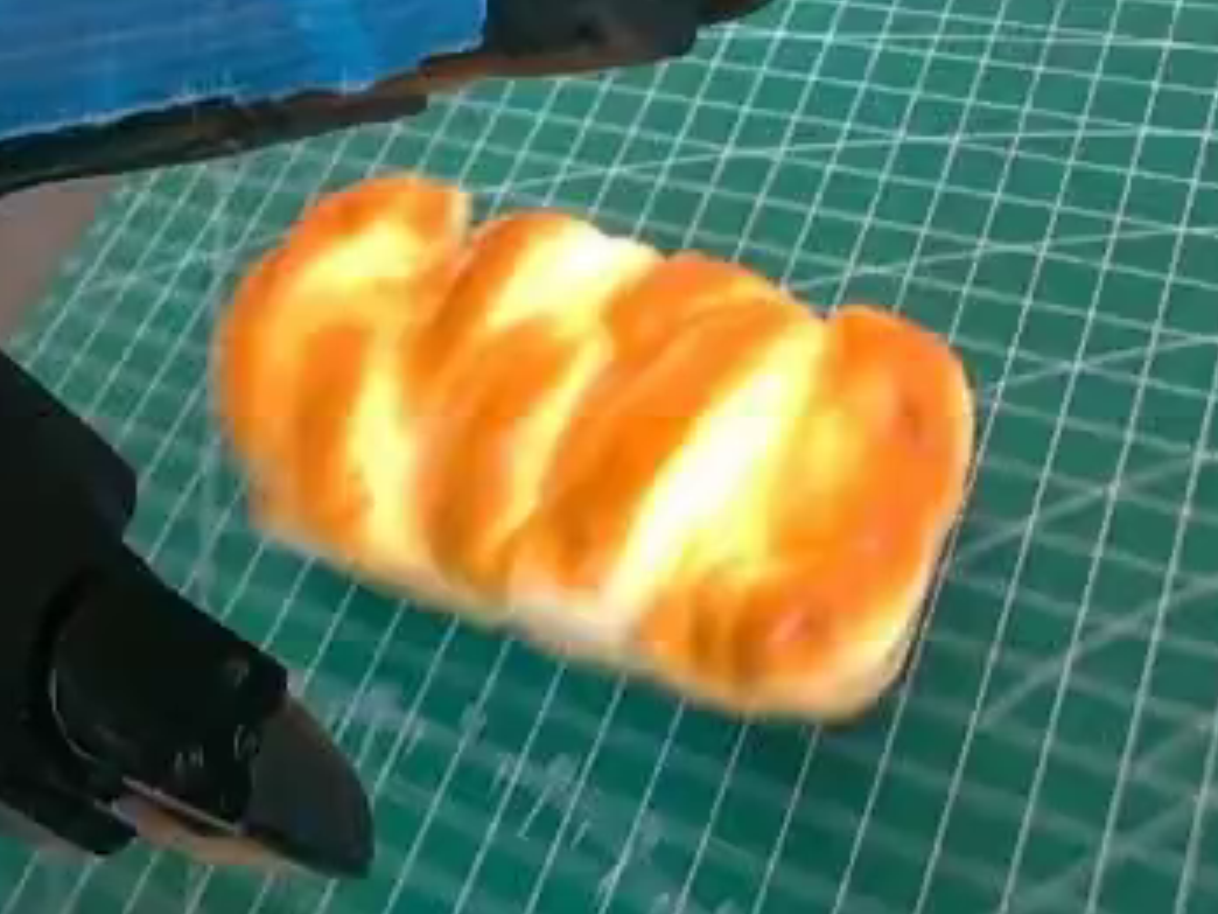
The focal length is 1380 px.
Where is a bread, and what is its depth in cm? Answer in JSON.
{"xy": [593, 442], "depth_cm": 18.5}
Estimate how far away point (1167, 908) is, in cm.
16.8
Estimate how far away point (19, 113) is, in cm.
6.4
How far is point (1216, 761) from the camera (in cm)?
17.5
